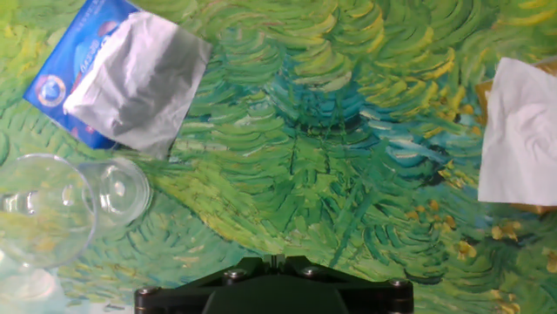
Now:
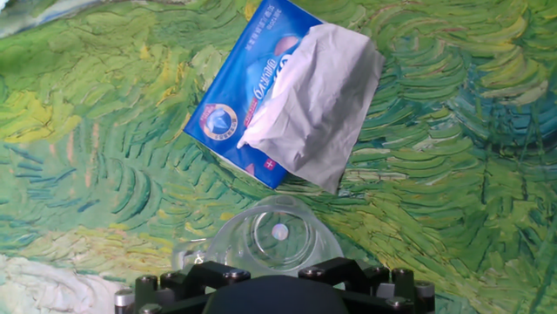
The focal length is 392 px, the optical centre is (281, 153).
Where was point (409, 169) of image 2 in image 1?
[230, 142]
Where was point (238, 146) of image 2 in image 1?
[64, 112]
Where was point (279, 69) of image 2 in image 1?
[100, 48]
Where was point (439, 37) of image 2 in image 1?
[259, 29]
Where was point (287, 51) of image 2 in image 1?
[108, 33]
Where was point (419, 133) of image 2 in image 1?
[240, 111]
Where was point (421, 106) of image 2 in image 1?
[242, 89]
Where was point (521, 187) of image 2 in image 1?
[324, 162]
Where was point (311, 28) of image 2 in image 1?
[130, 15]
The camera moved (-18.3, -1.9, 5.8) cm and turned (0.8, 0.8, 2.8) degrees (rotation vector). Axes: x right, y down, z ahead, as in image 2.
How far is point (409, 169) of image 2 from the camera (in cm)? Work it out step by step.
Same point in image 1: (230, 142)
Lens distortion: small
Without the rotation = (230, 142) rotated by (-0.8, -0.8, -2.8) degrees = (224, 150)
Disparity in x = 224 − 409 = -185 px
Pixels from centre = 224 − 281 = -57 px
Depth = (focal length × move right − pixels from centre × move ahead) ÷ disparity = (392 × (-18.3) − (-57) × 5.8) ÷ (-185) = (-7173.6 − (-330.6)) ÷ (-185) = -6843 ÷ (-185) = 37.0 cm
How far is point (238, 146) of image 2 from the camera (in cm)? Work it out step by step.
Same point in image 1: (64, 112)
Lens distortion: small
Without the rotation = (64, 112) rotated by (-0.8, -0.8, -2.8) degrees = (55, 128)
Disparity in x = 55 − 238 = -183 px
Pixels from centre = 55 − 281 = -226 px
Depth = (focal length × move right − pixels from centre × move ahead) ÷ disparity = (392 × (-18.3) − (-226) × 5.8) ÷ (-183) = (-7173.6 − (-1310.8)) ÷ (-183) = -5862.8 ÷ (-183) = 32.0 cm
